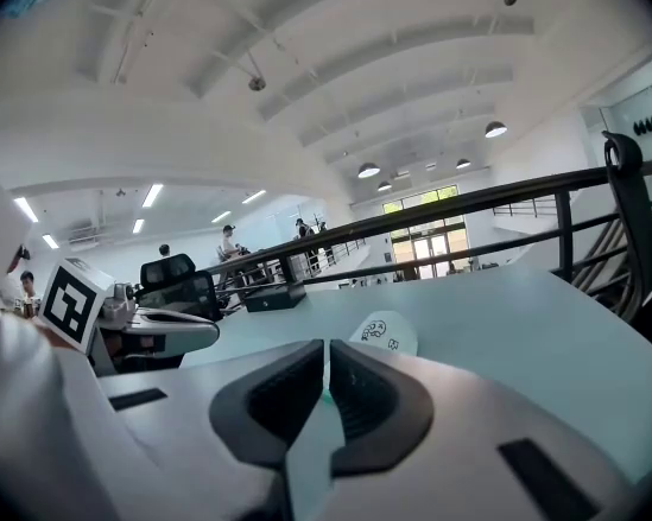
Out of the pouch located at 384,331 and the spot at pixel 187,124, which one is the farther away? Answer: The spot at pixel 187,124.
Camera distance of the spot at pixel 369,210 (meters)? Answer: 6.75 metres.
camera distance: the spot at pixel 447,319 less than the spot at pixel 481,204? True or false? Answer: True.
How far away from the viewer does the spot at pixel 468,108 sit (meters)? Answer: 3.28 metres.
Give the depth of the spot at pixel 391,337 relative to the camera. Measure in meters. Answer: 0.29 metres.
